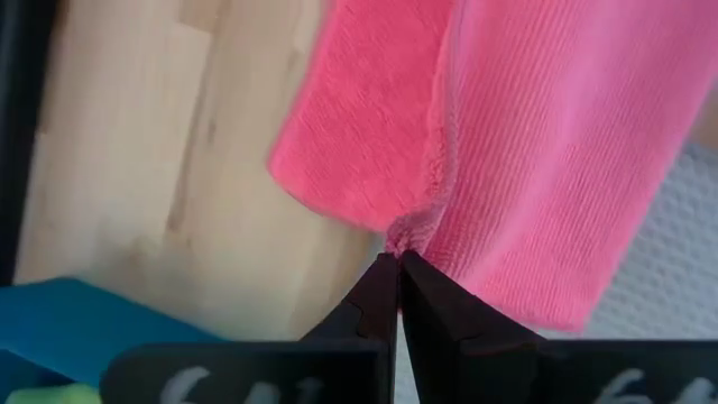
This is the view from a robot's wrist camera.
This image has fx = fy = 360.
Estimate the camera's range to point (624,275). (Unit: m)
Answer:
The depth is 0.170 m.
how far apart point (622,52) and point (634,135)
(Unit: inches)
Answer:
About 1.4 in apart.
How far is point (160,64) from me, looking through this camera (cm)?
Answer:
Roughly 19.5 cm.
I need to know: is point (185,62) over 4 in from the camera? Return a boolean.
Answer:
True
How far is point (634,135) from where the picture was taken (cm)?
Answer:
I'd say 15.6 cm.
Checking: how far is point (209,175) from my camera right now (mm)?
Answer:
Estimated at 200 mm.
